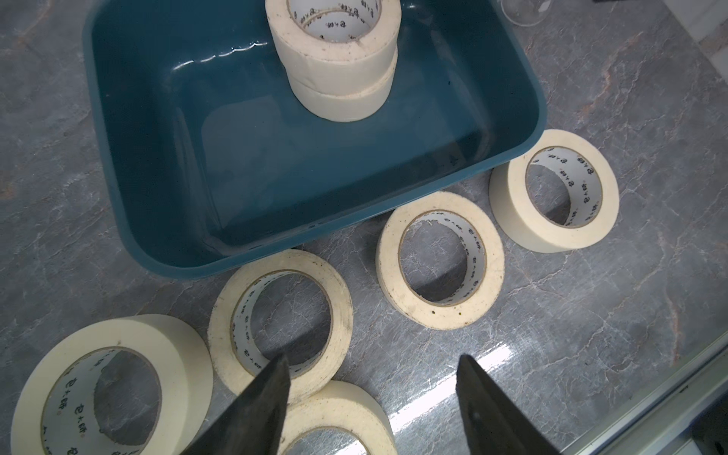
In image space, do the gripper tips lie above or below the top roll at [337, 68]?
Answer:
Below
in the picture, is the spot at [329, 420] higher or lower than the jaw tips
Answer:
Lower
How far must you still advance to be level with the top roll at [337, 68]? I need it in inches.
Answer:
Roughly 7.1 in
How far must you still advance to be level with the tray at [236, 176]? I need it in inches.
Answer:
Roughly 7.3 in
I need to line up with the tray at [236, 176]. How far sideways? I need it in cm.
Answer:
13.5 cm left
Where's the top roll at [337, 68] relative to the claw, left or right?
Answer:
Left
